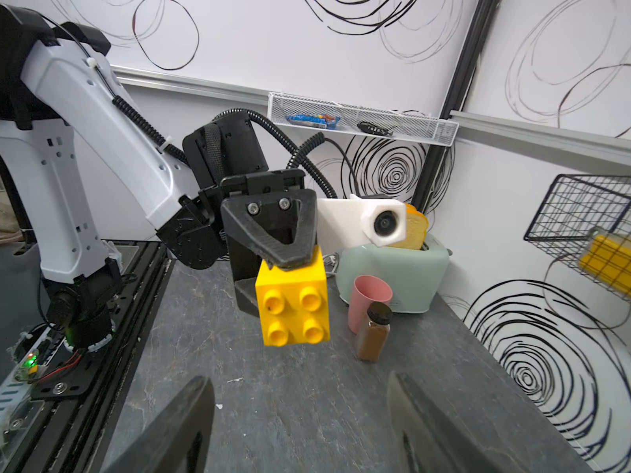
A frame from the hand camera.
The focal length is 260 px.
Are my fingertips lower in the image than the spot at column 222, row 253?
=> Yes.
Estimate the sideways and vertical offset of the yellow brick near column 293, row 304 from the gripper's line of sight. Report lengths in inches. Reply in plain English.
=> The offset is 0.2 in left and 0.4 in up.
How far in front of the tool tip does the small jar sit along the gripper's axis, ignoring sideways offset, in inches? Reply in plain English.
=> Looks like 11.7 in.
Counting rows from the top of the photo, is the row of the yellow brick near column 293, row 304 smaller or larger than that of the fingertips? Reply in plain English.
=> The row number is smaller for the yellow brick near column 293, row 304.
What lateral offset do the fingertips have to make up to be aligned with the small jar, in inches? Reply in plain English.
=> My estimate is 5.2 in right.
